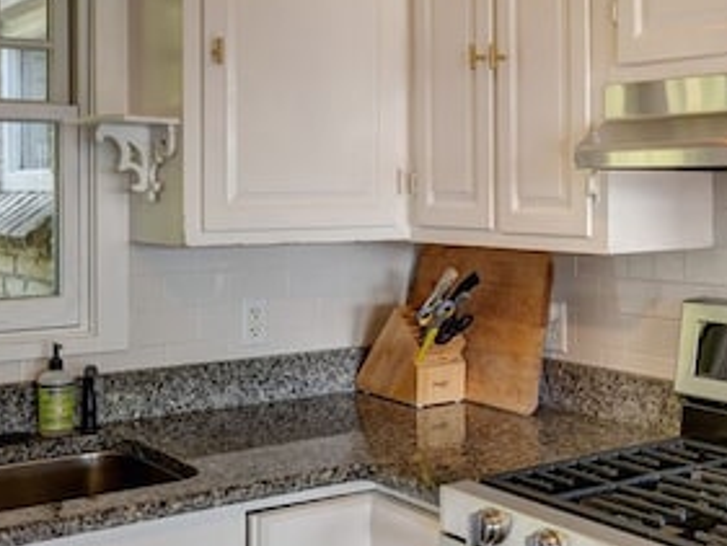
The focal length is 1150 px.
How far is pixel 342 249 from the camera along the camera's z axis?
9.69 ft

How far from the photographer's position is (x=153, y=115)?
252cm

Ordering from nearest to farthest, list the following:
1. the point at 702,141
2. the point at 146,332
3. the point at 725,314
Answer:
the point at 702,141, the point at 725,314, the point at 146,332

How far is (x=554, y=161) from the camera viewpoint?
2278mm

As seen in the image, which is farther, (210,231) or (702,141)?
(210,231)

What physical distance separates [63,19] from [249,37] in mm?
456

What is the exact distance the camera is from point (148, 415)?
2.68 m

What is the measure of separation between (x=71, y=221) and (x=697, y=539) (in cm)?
156

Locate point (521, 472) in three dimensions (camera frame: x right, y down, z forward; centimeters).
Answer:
(29, 36, 206)

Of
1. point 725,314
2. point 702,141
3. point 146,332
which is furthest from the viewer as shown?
point 146,332

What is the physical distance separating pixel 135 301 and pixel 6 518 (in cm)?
83

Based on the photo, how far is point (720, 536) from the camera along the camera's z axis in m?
1.68

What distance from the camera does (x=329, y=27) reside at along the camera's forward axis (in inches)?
101

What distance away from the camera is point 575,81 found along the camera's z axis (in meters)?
2.22

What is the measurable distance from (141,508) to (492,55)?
1.16m

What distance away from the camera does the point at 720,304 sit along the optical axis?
7.39 feet

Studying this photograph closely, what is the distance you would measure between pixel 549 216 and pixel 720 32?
1.73ft

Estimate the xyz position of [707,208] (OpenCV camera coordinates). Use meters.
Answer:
(0.70, -0.13, 2.31)

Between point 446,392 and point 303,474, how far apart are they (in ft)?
2.28

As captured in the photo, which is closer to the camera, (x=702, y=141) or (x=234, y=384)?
(x=702, y=141)

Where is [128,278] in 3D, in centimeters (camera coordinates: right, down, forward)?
(-53, 1, 265)

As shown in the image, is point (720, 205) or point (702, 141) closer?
point (702, 141)

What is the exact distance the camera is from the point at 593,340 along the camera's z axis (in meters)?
2.62
